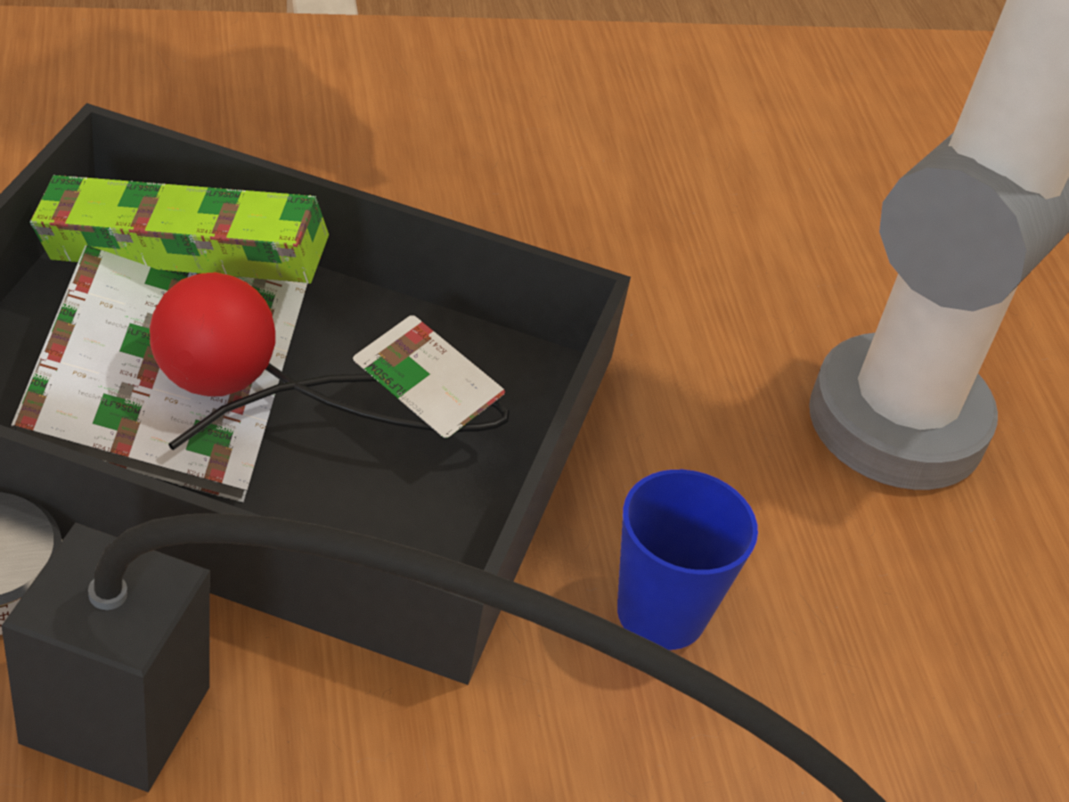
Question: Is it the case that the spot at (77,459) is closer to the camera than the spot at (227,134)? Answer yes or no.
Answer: yes

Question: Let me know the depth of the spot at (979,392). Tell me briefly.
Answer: Looks like 114.3 centimetres.

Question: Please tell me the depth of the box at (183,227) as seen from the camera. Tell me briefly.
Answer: It's roughly 105.5 centimetres from the lens.

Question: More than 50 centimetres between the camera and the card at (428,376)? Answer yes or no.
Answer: yes

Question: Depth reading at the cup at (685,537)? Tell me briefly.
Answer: I'd estimate 100.8 centimetres.

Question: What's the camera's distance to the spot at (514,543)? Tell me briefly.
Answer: It's 95.3 centimetres away.

